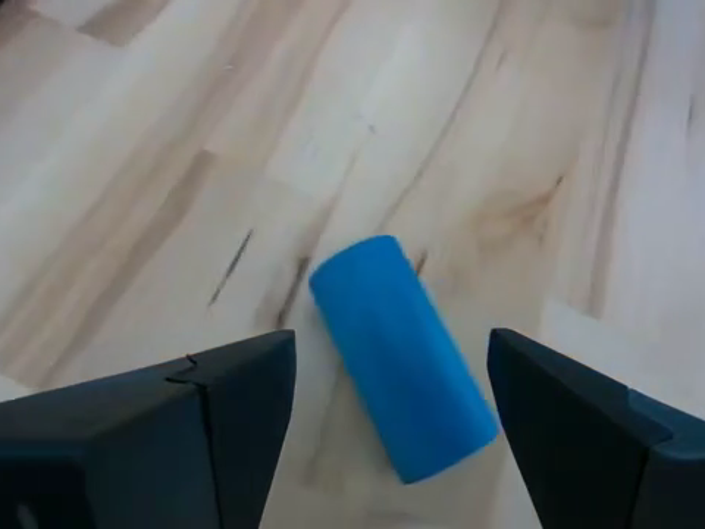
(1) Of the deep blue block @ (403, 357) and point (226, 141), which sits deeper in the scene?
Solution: Point (226, 141).
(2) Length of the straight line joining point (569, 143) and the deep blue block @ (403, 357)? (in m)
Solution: Approx. 0.116 meters.
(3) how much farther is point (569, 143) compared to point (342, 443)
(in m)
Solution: Approx. 0.054 meters.
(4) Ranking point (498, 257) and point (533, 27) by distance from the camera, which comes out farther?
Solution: Point (533, 27).
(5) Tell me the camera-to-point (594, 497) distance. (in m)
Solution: Approx. 0.068 meters.
